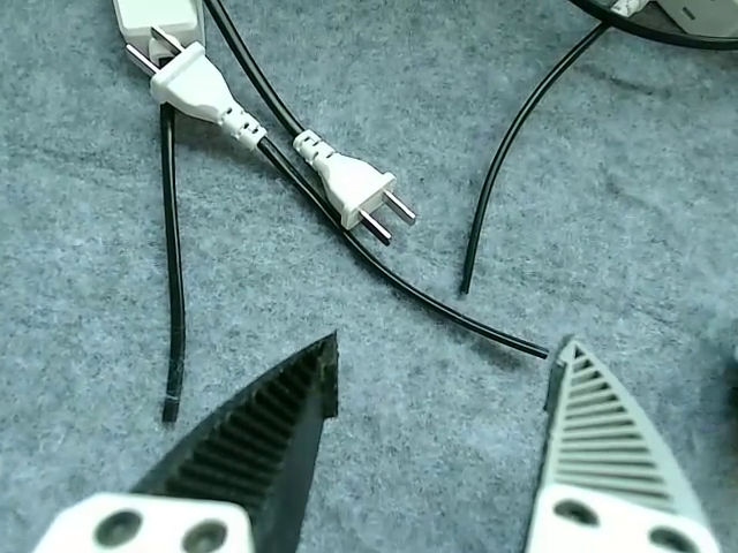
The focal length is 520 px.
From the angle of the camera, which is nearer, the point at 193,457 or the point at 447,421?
the point at 193,457

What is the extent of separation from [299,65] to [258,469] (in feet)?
0.549

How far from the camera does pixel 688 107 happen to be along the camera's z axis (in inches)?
8.60

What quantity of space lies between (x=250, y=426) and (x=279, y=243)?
0.339 ft

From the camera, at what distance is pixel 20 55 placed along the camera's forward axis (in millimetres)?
197

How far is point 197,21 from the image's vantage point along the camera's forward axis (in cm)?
18.8

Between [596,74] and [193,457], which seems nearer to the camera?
[193,457]

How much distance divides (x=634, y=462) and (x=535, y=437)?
3.90 inches

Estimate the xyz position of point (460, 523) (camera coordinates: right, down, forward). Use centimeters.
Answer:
(3.0, 8.1, 17.2)

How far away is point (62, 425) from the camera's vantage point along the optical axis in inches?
6.63

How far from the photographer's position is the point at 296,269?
0.614 ft

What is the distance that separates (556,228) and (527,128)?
4.3 cm

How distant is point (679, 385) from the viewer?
190 millimetres

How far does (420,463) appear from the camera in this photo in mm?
176

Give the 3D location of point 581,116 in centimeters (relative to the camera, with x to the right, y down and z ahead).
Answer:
(8.6, -6.5, 21.3)

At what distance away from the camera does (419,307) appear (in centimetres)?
18.8
